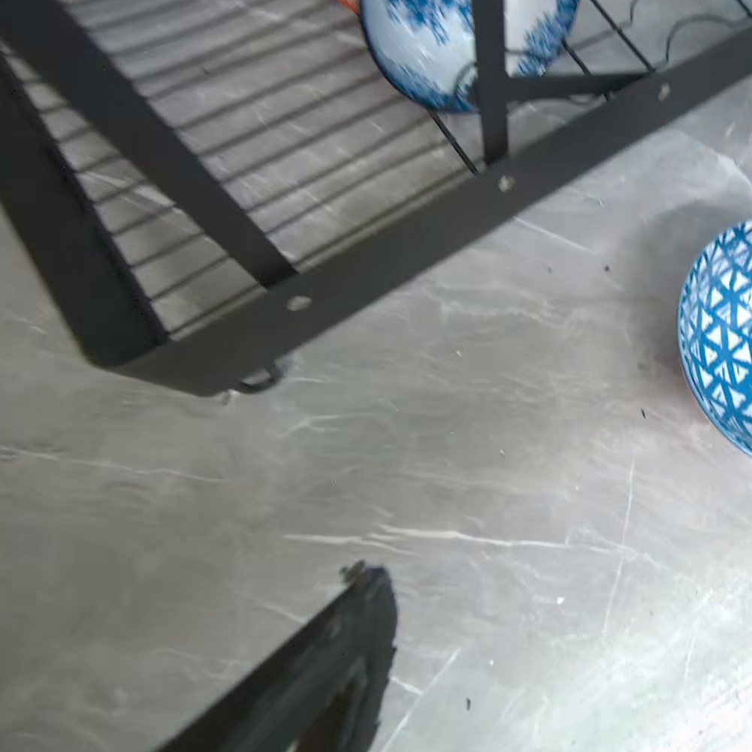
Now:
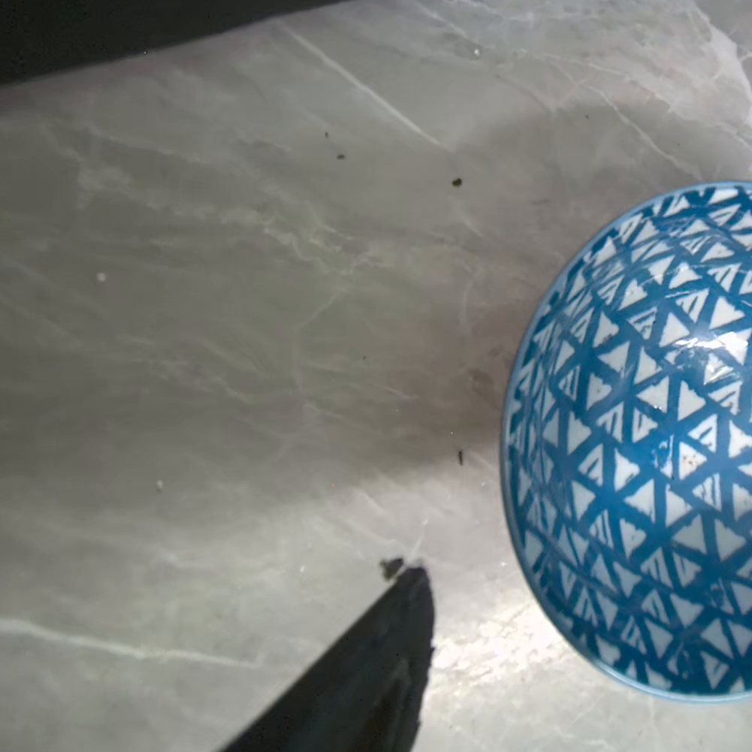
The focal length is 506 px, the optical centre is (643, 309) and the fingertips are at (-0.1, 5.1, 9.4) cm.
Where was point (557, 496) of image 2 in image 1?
[707, 403]
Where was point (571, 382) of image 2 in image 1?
[696, 351]
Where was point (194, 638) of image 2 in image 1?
[533, 533]
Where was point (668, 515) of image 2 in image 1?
out of view
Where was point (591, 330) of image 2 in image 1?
[699, 319]
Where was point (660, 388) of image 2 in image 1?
[744, 349]
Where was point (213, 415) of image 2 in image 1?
[519, 412]
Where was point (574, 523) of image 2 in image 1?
[719, 417]
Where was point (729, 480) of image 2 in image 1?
out of view
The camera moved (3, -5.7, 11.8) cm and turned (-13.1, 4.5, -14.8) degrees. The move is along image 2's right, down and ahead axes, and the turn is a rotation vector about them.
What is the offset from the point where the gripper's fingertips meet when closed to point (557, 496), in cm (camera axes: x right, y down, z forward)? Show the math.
Match in image 1: (707, 403)
Lens distortion: small
Without the rotation = (707, 403) rotated by (13.1, -4.5, 14.8) degrees = (656, 295)
Parallax in y = 295 - 496 = -201 px
Pixels from centre = 295 - 309 = -14 px
Depth = (focal length * move down - pixels from centre * move ahead) / parallax = (506 * (-5.7) - (-14) * 11.8) / (-201) = (-2884.2 - (-165.2)) / (-201) = -2719 / (-201) = 13.5 cm
Right of the camera ≈ -2.3 cm
Down from the camera ≈ 4.7 cm
Offset = (right, down, depth) - fingertips = (-2.3, 4.7, 13.5) - (-0.1, 5.1, 9.4) = (-2.2, -0.4, 4.1) cm
Between the fingers? no
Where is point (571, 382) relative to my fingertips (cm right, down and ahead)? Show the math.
Match in image 1: (696, 351)
Lens distortion: small
Without the rotation = (696, 351) rotated by (13.1, -4.5, 14.8) degrees = (659, 243)
Parallax in y = 243 - 382 = -139 px
Pixels from centre = 243 - 309 = -66 px
Depth = (focal length * move down - pixels from centre * move ahead) / parallax = (506 * (-5.7) - (-66) * 11.8) / (-139) = (-2884.2 - (-778.8)) / (-139) = -2105.4 / (-139) = 15.1 cm
Right of the camera ≈ -2.2 cm
Down from the camera ≈ 2.0 cm
Offset = (right, down, depth) - fingertips = (-2.2, 2.0, 15.1) - (-0.1, 5.1, 9.4) = (-2.1, -3.1, 5.7) cm
Between the fingers? no
